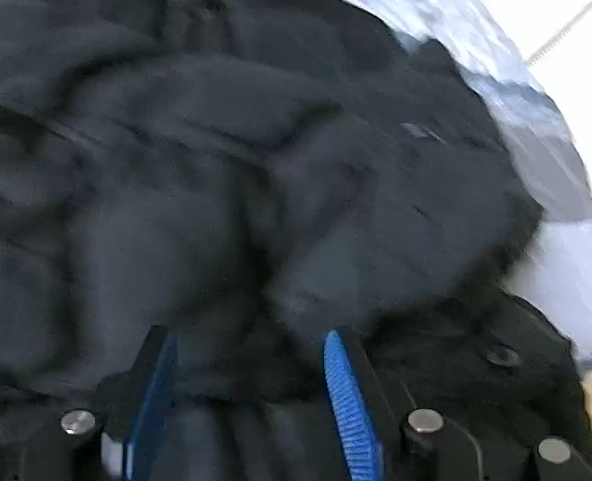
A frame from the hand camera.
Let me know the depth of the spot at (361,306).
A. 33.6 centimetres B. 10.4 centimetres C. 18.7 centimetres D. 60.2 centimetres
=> C
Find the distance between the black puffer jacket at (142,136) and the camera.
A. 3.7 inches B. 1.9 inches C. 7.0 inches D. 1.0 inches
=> C
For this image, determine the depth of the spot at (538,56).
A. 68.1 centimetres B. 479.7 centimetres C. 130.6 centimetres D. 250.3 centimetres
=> C
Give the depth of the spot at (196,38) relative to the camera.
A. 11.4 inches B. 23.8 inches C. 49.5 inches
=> A
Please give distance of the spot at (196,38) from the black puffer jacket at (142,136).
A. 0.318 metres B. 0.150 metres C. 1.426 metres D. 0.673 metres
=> B
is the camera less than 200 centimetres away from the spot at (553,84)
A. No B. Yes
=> B
